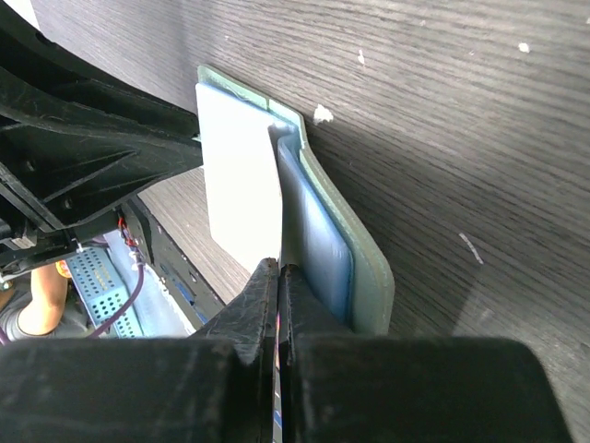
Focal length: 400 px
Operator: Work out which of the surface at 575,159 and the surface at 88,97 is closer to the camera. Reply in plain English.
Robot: When the surface at 575,159 and the surface at 88,97 are compared by distance to the camera, the closer is the surface at 575,159.
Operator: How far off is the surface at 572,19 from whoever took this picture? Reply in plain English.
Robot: The surface at 572,19 lies at roughly 7.3 centimeters from the camera.
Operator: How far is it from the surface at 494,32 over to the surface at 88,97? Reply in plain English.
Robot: The 3D distance between the surface at 494,32 and the surface at 88,97 comes to 17.0 centimeters.
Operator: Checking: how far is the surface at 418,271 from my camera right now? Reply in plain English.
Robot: Looking through the camera, the surface at 418,271 is about 12.9 centimeters away.
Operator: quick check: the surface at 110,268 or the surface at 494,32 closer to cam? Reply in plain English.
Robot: Looking at the surface at 110,268 and the surface at 494,32, the camera sits closer to the surface at 494,32.
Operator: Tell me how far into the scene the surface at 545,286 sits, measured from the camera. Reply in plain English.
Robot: The picture puts the surface at 545,286 at a depth of 9.6 centimeters.
